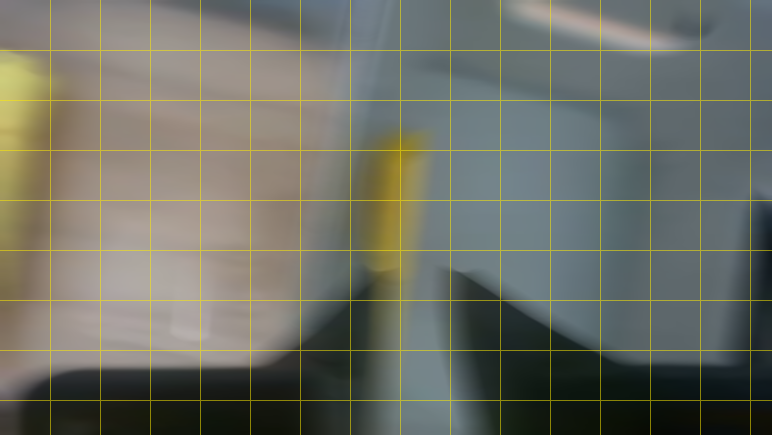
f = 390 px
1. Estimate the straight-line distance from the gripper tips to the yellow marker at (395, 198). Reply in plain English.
The gap is 54 millimeters.
